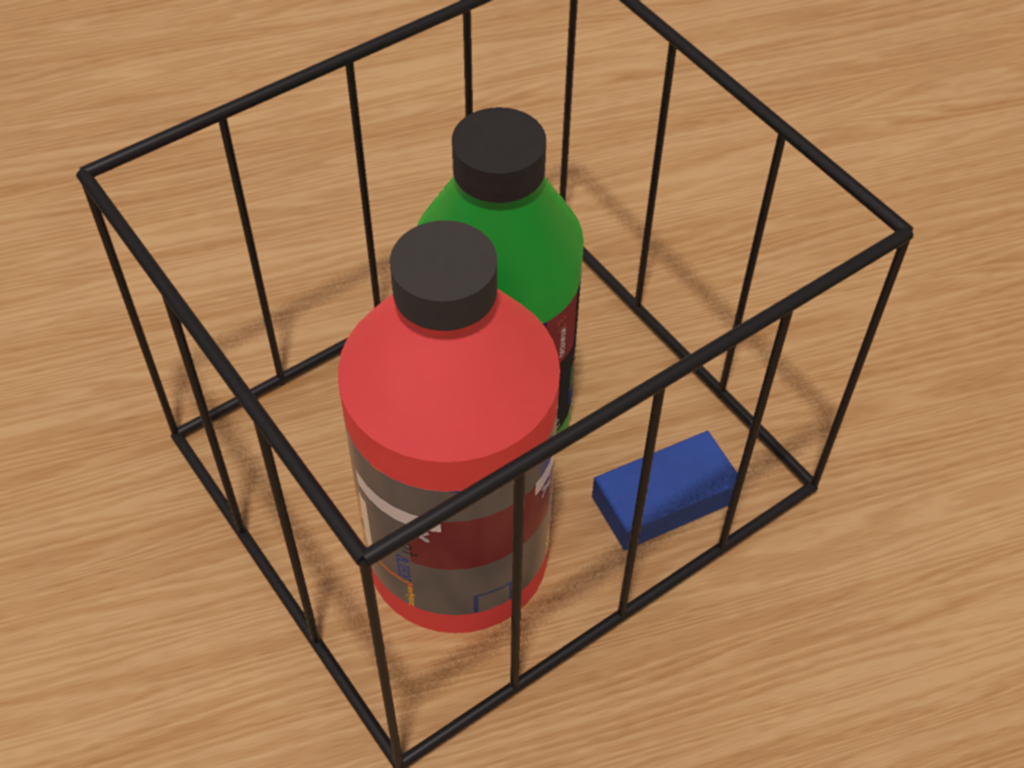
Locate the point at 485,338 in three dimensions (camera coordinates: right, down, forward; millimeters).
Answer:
(-8, -13, 375)

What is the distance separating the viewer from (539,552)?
464mm

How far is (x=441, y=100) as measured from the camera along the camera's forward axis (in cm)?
64.6

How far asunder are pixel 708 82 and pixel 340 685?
1.182ft

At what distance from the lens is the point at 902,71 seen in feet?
2.171

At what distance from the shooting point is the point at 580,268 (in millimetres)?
450

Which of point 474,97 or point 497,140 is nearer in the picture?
point 497,140

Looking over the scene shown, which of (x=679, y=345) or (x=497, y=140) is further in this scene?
(x=679, y=345)

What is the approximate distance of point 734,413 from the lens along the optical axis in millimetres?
536

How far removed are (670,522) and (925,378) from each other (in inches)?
5.34

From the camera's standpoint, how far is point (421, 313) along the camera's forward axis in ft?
1.182

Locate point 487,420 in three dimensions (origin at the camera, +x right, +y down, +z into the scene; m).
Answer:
(-0.007, 0.011, 0.382)

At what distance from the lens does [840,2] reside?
2.276ft

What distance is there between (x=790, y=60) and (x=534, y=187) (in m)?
0.303

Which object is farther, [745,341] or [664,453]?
[745,341]

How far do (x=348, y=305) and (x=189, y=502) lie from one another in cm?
11.4

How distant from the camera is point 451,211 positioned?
0.426 meters
